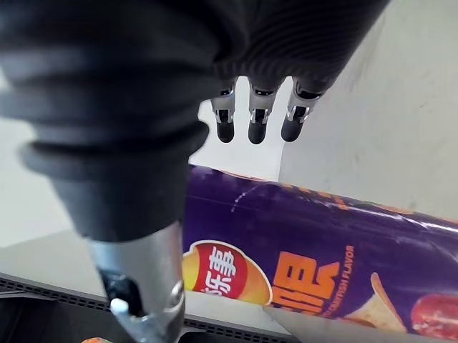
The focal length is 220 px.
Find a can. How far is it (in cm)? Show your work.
Pixel: (322, 251)
Endpoints: (311, 314), (335, 195)
Size in the image = sqrt((335 - 311)^2 + (314 - 195)^2) = 121 px
Physical size: about 6.4 cm
Distance = focal length * physical size / size in the image = 220 * 6.4 / 121 = 11.6 cm
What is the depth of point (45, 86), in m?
0.042
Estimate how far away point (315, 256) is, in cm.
10.7
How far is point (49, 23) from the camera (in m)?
0.036
